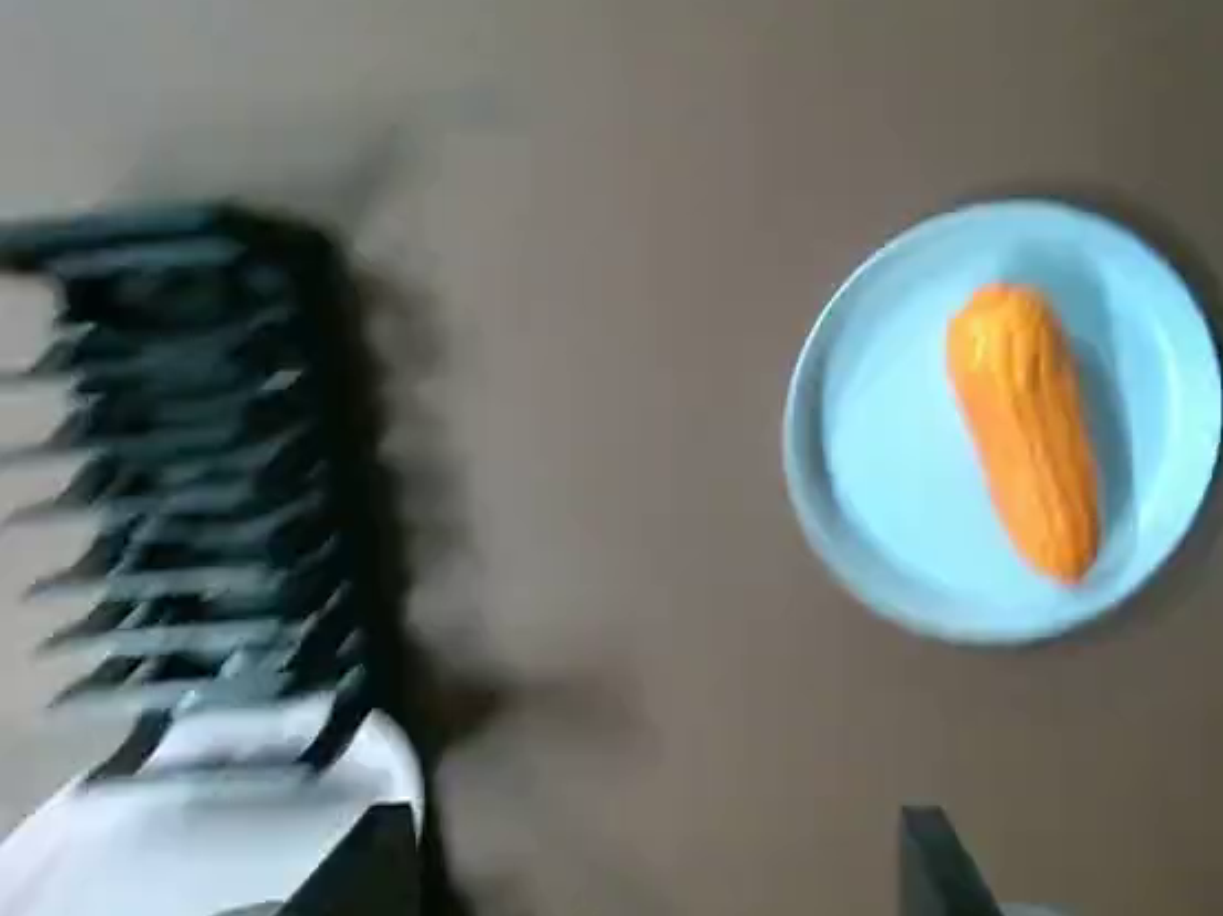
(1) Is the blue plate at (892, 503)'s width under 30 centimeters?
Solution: Yes
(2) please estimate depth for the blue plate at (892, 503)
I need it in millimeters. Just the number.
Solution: 390
